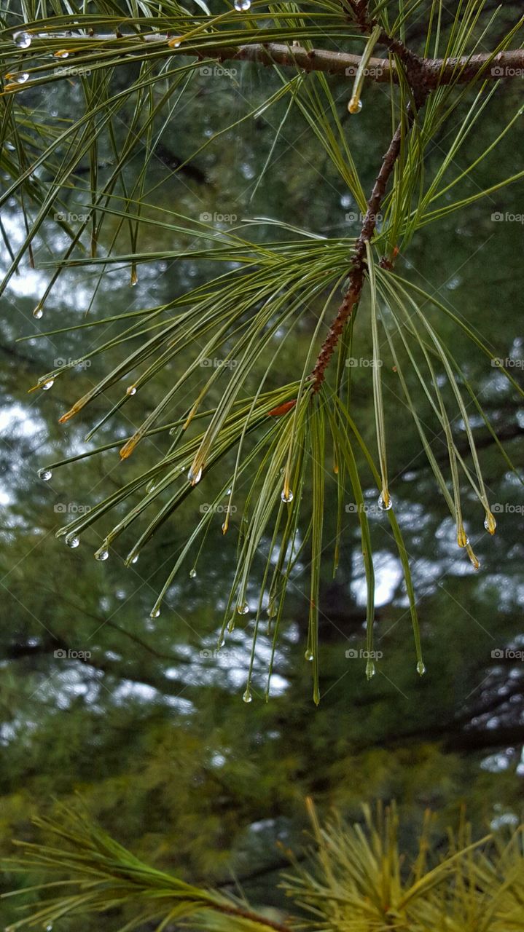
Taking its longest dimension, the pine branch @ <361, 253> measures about 90 mm.
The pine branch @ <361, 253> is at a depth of 311 mm.
